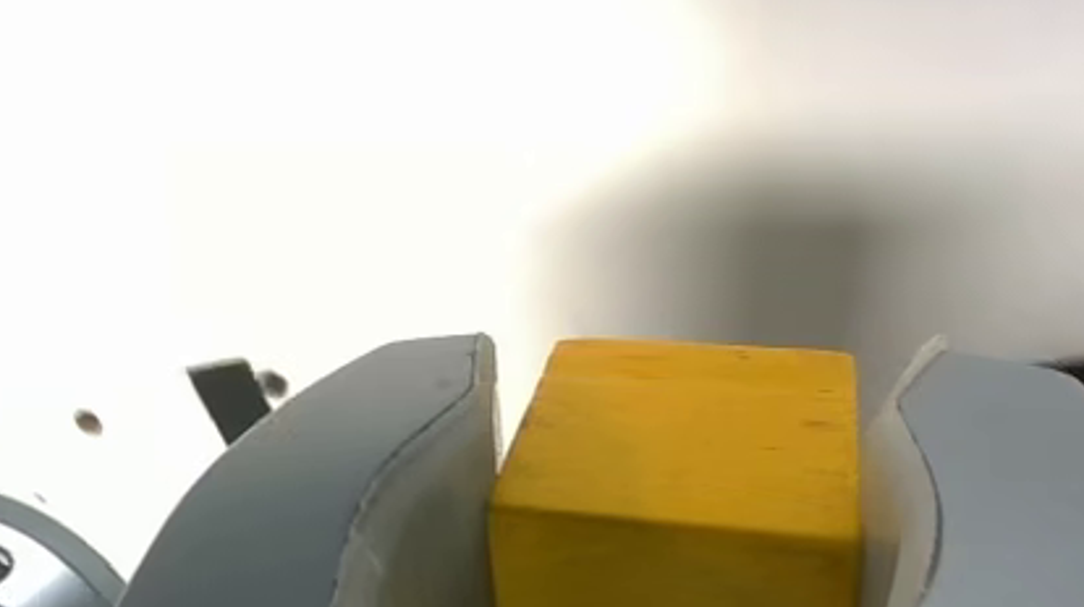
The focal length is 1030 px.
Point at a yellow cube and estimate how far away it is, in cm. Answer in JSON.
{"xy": [619, 603], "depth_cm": 10.8}
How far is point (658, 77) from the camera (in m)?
0.217
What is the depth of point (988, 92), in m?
0.207
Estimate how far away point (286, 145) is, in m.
0.241
